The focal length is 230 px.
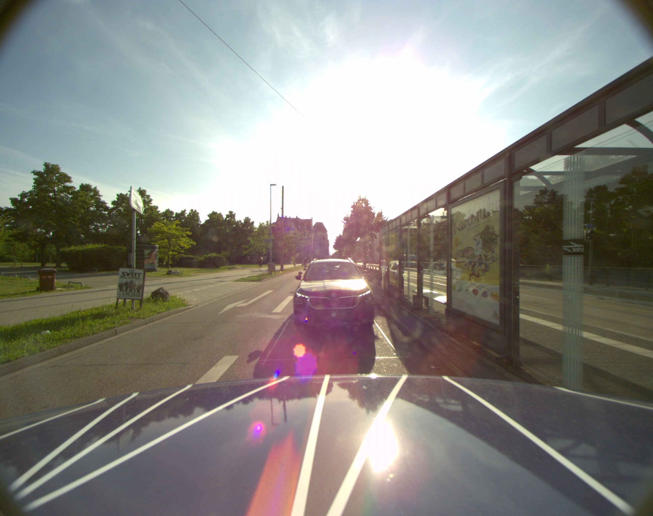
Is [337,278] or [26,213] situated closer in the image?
[337,278]

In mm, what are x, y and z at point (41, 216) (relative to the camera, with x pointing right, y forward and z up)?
(-38824, 31156, 6054)

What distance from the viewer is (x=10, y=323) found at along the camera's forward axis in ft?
18.2

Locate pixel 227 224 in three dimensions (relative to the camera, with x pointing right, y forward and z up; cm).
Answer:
(-2442, 5589, 869)

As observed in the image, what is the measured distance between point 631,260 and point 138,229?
199ft

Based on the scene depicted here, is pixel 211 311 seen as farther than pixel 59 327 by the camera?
Yes

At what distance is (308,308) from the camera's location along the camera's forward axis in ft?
14.4

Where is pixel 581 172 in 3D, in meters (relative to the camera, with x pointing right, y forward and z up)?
(2.11, 1.91, 0.73)

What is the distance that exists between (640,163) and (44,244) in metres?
56.0

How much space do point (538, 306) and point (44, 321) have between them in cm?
1506

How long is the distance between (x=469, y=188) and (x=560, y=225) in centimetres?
3007

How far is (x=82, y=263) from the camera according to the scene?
2282 centimetres

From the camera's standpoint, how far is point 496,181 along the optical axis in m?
2.81

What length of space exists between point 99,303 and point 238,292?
5.16 metres

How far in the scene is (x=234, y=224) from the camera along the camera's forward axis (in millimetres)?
57555

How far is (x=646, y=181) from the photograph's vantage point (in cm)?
282

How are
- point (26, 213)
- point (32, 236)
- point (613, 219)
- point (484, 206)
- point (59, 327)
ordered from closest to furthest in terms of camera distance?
1. point (484, 206)
2. point (59, 327)
3. point (613, 219)
4. point (26, 213)
5. point (32, 236)

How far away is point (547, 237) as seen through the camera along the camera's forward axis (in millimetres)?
23008

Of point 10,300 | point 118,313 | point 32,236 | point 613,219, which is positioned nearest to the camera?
point 118,313

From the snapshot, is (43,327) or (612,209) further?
(612,209)

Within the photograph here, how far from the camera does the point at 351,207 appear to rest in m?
17.4

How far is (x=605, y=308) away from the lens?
8.01 meters

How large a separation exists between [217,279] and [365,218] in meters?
11.6
